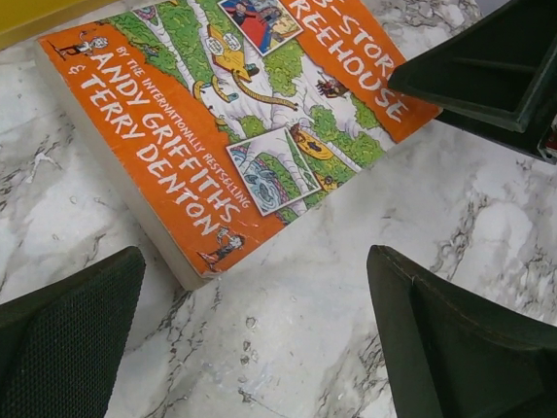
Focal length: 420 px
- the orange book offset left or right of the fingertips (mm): left by 13
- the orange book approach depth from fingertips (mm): 91
